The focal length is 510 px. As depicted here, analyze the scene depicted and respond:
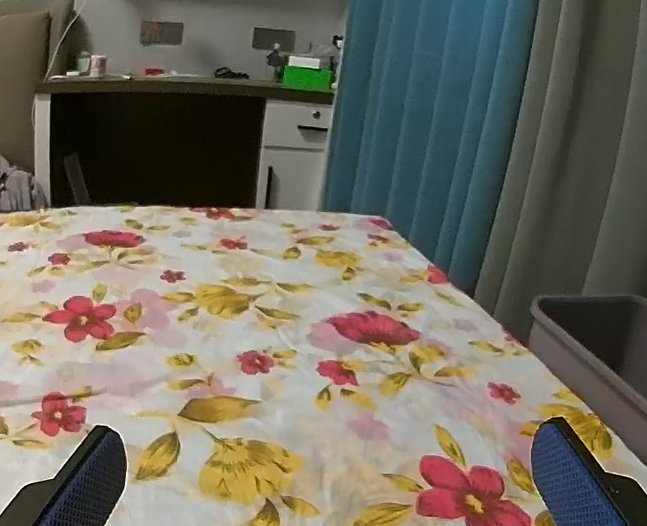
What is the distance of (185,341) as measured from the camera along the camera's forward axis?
40.8cm

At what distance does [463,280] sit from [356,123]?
70.3 centimetres

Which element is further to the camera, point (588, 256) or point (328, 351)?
point (588, 256)

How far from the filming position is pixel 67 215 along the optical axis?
66.2 centimetres

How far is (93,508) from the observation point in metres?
0.08

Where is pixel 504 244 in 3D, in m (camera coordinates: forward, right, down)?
(0.727, 0.273, -0.031)

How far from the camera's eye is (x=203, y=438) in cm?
30.2

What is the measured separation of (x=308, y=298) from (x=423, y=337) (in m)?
0.13

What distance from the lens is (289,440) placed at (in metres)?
0.31

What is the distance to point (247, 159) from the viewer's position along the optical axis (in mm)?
1583

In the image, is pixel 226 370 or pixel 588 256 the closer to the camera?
pixel 226 370

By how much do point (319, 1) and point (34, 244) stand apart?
177.5cm

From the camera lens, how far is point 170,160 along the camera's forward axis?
1.64 meters

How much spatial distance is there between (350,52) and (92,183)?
1.03 m

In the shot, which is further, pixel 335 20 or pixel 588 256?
pixel 335 20

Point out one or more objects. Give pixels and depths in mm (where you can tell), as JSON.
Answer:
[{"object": "floral cloth", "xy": [169, 425], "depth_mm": 308}, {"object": "bin", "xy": [640, 375]}, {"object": "dark desk", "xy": [169, 128], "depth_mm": 1596}]

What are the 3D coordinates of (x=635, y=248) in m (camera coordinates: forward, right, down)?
(0.548, 0.394, -0.024)

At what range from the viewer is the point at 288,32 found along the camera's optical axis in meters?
1.95
